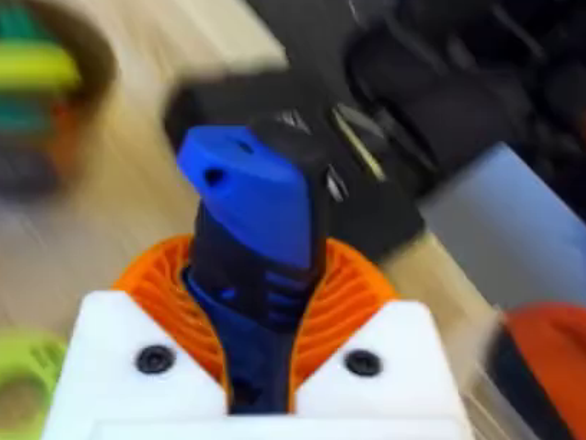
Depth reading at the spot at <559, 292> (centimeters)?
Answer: 132
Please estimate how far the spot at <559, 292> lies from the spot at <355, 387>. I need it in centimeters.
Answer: 136
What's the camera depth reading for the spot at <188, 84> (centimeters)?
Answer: 45
